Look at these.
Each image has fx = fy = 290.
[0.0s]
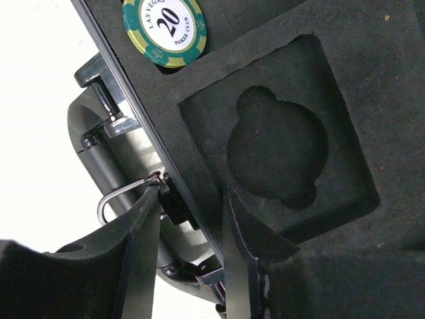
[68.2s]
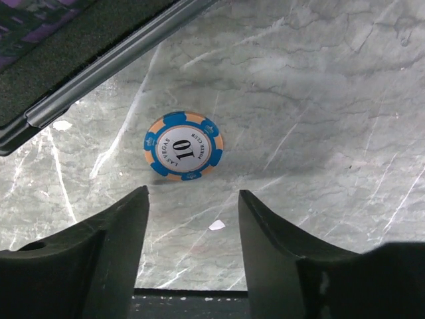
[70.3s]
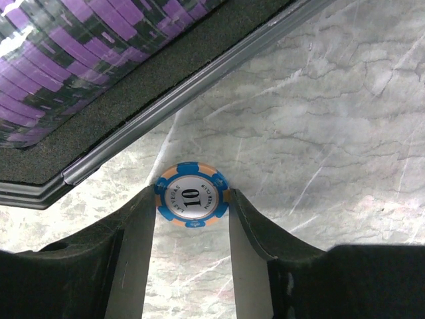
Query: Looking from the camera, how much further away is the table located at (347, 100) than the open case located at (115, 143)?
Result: 2.0 in behind.
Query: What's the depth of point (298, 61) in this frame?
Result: About 4.8 in.
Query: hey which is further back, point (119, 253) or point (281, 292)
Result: Probably point (119, 253).
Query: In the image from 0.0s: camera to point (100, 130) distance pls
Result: I'd estimate 6.2 in.
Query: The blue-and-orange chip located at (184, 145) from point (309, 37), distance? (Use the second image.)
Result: 3.0 in
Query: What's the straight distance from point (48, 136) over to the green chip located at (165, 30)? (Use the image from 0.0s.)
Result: Around 4.5 in, point to point.
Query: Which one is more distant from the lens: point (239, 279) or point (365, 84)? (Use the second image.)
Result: It's point (239, 279).
